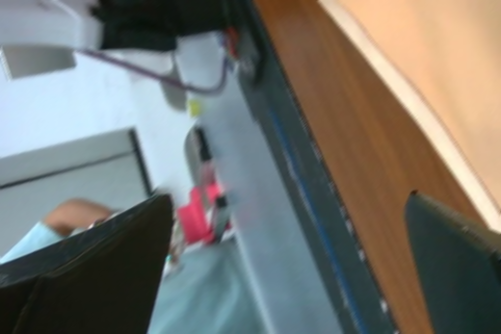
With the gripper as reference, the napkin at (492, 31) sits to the right.
